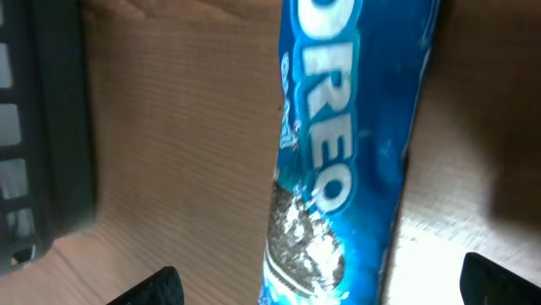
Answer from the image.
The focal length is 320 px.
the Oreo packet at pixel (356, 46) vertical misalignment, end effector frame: up 6.6 centimeters
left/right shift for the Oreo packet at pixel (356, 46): right 1.3 centimeters
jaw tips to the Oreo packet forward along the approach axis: 2.8 centimeters
